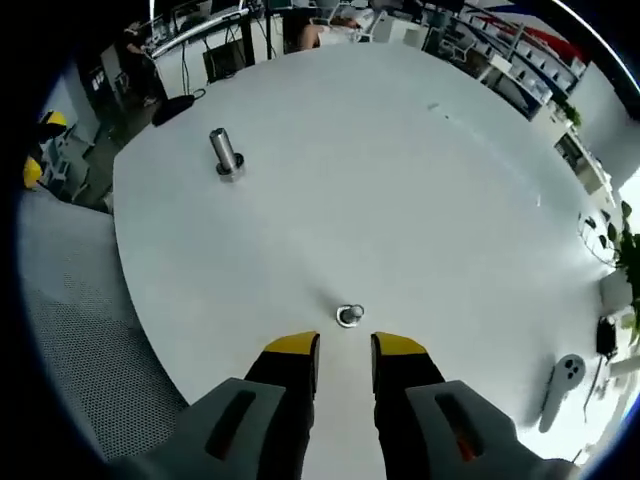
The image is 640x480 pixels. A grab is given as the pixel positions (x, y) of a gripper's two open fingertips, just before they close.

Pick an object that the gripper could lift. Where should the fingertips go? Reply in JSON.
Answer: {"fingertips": [[209, 165], [241, 142]]}

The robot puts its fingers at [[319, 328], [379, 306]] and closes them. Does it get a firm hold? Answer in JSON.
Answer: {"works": true}

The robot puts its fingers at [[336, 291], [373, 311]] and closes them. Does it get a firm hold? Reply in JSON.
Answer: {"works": false, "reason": "slips"}

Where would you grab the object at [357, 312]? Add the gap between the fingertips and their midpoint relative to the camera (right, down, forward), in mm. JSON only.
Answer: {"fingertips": [[315, 324], [382, 309]], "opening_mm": 60, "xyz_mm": [12, 66, 174]}

